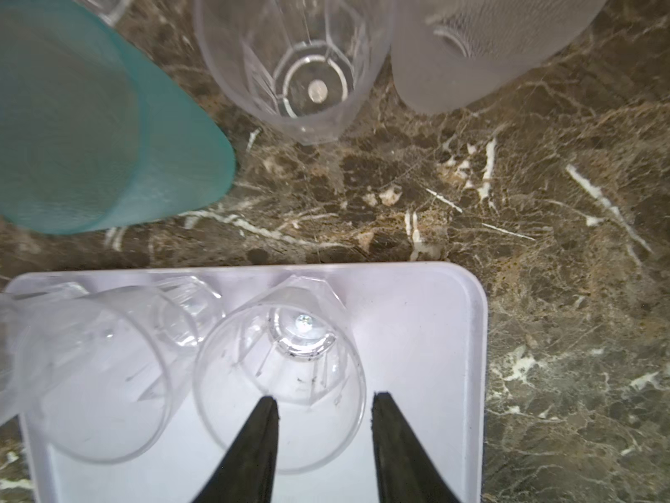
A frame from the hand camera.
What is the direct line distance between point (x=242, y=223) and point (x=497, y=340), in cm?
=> 21.5
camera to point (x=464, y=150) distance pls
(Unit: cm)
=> 20.5
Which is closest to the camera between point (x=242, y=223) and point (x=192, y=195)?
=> point (x=192, y=195)
